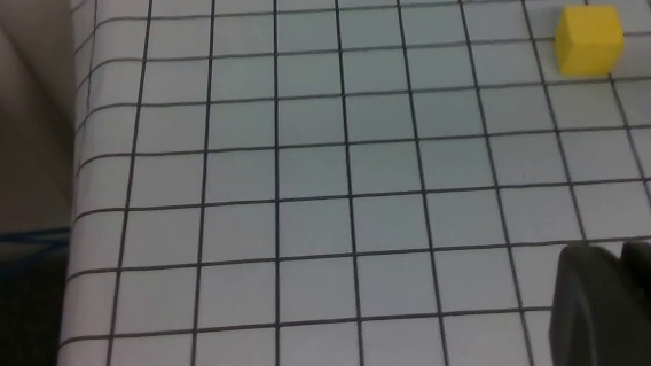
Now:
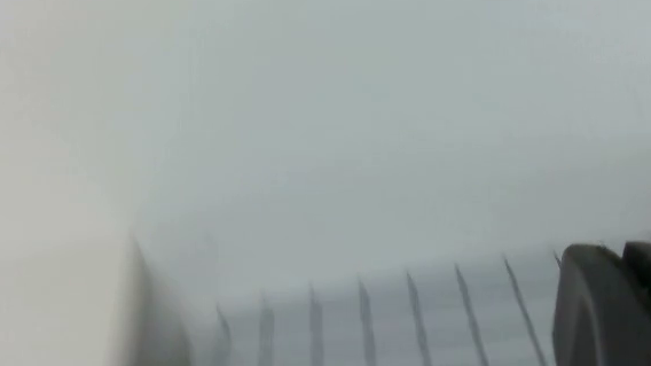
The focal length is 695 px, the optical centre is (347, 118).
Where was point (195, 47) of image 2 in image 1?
out of view
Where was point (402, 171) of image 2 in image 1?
out of view
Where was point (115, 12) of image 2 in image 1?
out of view
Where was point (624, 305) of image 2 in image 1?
on the gripper
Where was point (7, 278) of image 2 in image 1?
out of view
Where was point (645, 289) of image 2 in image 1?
on the gripper
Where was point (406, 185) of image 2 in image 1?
out of view
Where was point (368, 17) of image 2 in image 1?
out of view
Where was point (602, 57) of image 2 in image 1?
out of view
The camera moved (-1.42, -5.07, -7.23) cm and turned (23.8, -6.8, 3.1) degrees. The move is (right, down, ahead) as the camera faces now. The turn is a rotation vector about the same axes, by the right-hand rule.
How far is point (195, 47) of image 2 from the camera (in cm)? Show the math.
In image 1: out of view, so can't triangulate
Depth by eye ≈ 56.5 cm
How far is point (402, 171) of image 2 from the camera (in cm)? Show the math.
In image 1: out of view, so can't triangulate
Depth by eye ≈ 64.7 cm
